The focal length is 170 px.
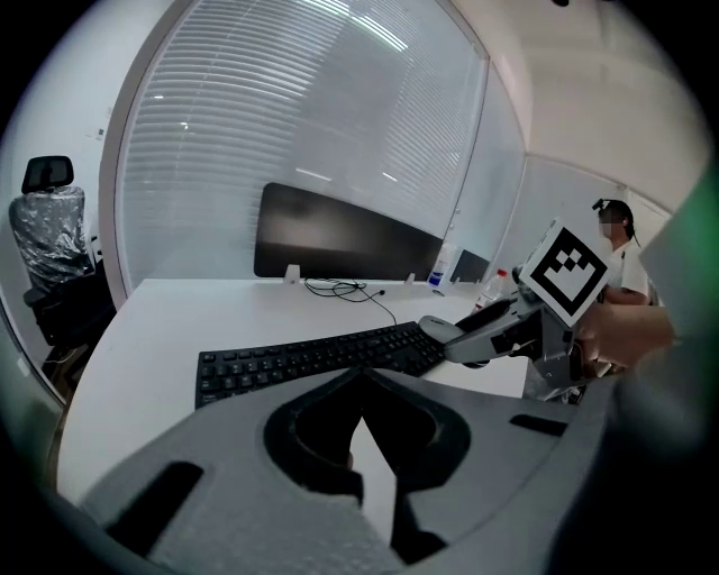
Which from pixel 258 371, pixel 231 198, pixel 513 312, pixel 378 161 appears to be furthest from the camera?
pixel 378 161

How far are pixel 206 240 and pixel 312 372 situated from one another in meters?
0.404

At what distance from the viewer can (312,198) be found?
392 mm

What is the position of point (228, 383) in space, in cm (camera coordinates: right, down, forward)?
(-15.3, 11.4, 15.3)

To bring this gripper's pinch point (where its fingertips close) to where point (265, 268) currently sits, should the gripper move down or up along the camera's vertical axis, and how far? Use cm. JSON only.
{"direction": "up", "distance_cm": 10.0}

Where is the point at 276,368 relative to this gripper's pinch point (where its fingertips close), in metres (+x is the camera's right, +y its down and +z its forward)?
(-0.118, 0.056, 0.089)

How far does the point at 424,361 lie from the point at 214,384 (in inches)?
13.16

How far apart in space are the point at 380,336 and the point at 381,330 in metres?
0.018

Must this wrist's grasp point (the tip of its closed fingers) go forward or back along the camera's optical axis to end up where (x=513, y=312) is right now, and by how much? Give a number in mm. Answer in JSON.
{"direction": "forward", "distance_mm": 24}

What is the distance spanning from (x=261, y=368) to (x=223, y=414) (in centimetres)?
17.5

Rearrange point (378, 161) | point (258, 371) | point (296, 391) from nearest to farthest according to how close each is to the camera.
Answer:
point (296, 391) → point (258, 371) → point (378, 161)

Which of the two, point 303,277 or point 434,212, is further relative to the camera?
point 434,212

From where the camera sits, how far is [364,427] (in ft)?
0.581

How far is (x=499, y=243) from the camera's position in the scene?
4.845ft

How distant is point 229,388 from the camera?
0.490 ft

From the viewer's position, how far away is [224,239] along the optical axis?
349 mm

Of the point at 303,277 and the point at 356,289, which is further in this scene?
the point at 356,289

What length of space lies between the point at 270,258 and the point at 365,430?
1.368 feet

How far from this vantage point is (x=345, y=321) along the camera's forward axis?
1.252 feet

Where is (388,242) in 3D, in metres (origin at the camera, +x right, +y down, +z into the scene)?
(0.104, -0.163, 0.598)

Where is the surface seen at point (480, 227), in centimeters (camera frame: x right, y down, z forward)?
(88.2, -43.6, 104.8)

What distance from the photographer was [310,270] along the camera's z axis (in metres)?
0.486

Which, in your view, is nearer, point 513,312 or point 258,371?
point 513,312

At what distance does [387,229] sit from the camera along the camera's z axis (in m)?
0.569

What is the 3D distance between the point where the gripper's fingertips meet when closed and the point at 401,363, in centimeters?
20.3

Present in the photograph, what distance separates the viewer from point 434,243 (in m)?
0.758

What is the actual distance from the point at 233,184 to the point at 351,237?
34.8 cm
